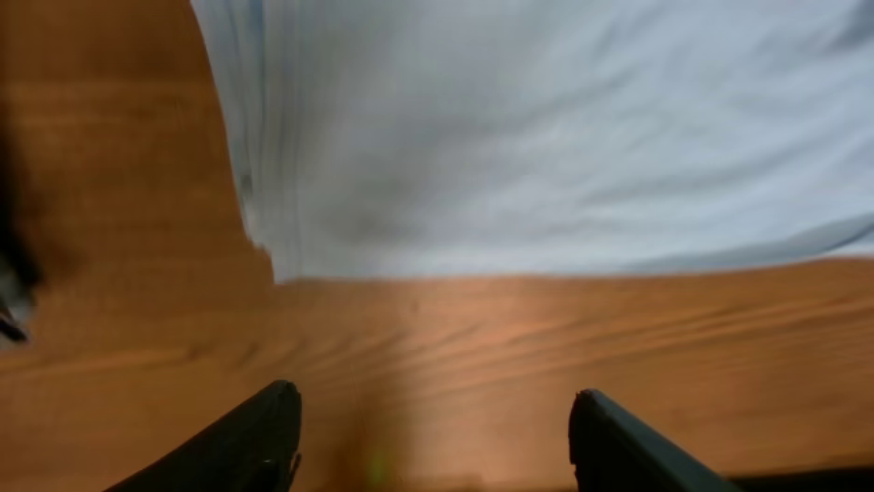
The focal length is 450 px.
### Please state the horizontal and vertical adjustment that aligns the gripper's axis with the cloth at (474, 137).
1.8 cm right, 2.4 cm up

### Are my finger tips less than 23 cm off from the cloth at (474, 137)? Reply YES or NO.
YES

